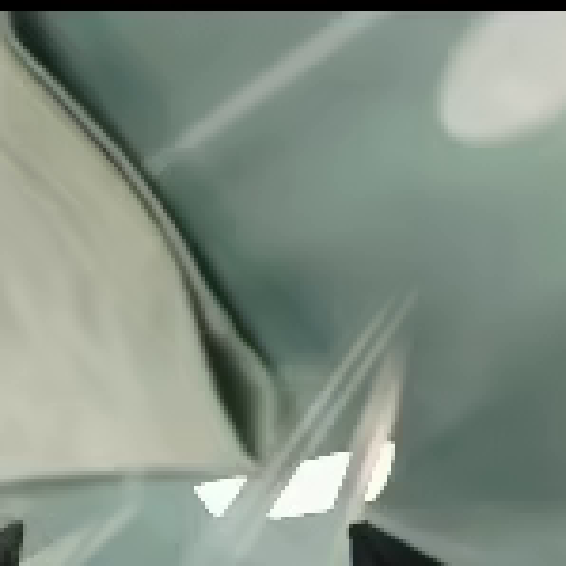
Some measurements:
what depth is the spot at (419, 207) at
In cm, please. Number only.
13.7
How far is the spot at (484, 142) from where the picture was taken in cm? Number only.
12.6
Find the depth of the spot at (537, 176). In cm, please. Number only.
12.6
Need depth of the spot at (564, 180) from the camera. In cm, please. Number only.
12.5
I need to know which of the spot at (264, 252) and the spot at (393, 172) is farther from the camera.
spot at (264, 252)
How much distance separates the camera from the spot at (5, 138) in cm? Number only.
16.5
